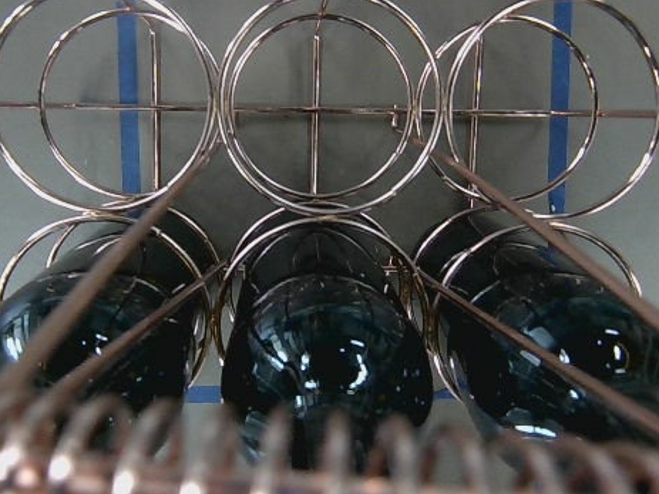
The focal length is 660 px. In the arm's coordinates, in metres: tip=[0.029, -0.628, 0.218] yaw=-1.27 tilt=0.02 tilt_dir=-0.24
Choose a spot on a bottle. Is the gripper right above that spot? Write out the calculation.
Bottle: at (325, 340)
Going straight down, the gripper lands at: (334, 411)
Offset right in the image ≈ -0.002 m
Offset up in the image ≈ 0.018 m
Image right, in the arm's axes = (cos(yaw), sin(yaw)) = (cos(-1.27), sin(-1.27)) = (0.296, -0.955)
Image up, in the arm's axes = (-sin(yaw), cos(yaw)) = (0.955, 0.296)
Move = offset right × image right + offset up × image up = -0.002 × (0.296, -0.955) + 0.018 × (0.955, 0.296) = (0.017, 0.007) m
Target = tip + move = (0.029, -0.628) + (0.017, 0.007) = (0.046, -0.621) m
Distance to move = √(0.017² + 0.007²) = 0.018 m
Lined up (within 0.02 m)? 0.018 < 0.02, so yes
